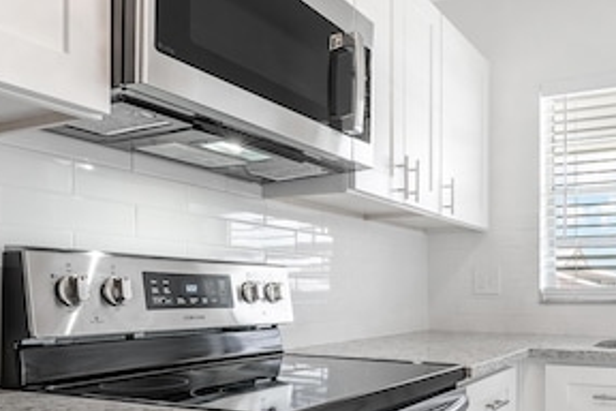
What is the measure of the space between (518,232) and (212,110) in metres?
1.92

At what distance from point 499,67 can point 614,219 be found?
2.93 ft

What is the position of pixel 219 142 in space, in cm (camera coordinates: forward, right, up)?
(157, -19, 14)

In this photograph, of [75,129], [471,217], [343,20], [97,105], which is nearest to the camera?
[97,105]

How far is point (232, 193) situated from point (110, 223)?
17.0 inches

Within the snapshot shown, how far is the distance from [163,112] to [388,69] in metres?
0.93

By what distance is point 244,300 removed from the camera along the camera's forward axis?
1.78 metres

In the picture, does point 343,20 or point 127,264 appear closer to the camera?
point 127,264

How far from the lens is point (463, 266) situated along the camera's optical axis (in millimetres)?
2966

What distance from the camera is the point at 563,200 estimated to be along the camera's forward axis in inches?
111

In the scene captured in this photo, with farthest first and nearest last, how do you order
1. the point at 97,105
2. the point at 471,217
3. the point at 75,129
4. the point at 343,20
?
the point at 471,217, the point at 343,20, the point at 75,129, the point at 97,105

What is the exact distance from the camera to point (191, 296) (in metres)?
1.63

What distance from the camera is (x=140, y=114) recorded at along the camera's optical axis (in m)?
1.37

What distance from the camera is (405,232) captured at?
2888 millimetres

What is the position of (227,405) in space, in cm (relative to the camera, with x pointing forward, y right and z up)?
(109, -13, -33)

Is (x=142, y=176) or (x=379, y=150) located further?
(x=379, y=150)

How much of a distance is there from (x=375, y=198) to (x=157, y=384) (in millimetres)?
928

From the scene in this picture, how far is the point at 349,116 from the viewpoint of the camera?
1720 millimetres

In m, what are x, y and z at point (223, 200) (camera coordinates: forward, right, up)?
(1.93, -0.22, 0.01)

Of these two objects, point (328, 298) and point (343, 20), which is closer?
point (343, 20)

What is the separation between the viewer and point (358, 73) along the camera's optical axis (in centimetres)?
175

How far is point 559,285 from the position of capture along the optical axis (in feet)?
9.06

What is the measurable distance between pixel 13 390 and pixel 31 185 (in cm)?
41
